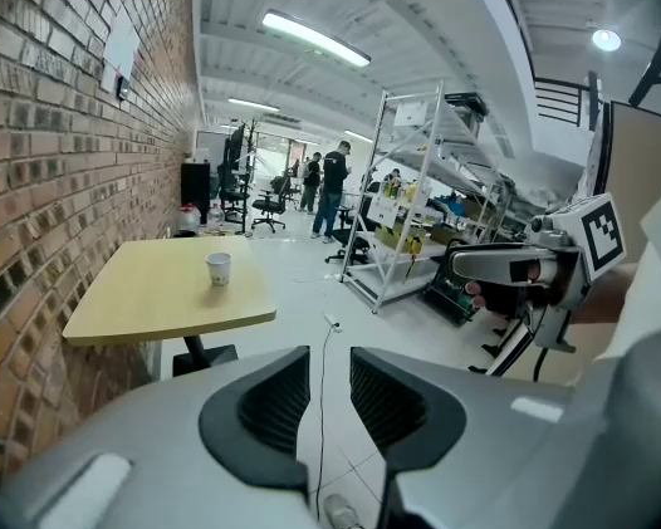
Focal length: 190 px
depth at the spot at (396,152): 1.41m
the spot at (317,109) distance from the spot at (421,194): 4.02m
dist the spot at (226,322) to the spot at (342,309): 1.35m
